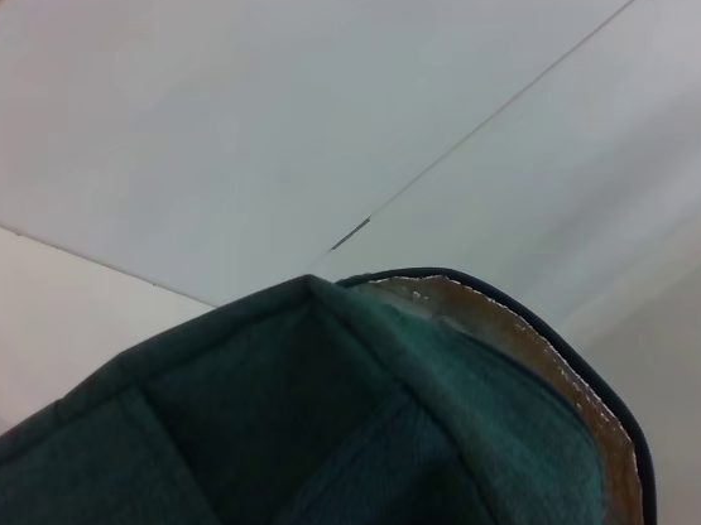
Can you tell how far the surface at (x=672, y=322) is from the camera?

Roughly 156.2 centimeters.

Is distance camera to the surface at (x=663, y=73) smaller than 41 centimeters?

No

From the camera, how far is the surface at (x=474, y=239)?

Approximately 81.1 centimeters.

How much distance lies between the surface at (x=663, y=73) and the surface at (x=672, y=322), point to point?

About 93.9 centimeters, straight-line.

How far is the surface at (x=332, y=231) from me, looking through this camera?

64.0 centimeters from the camera.

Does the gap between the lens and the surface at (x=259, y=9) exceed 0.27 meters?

Yes

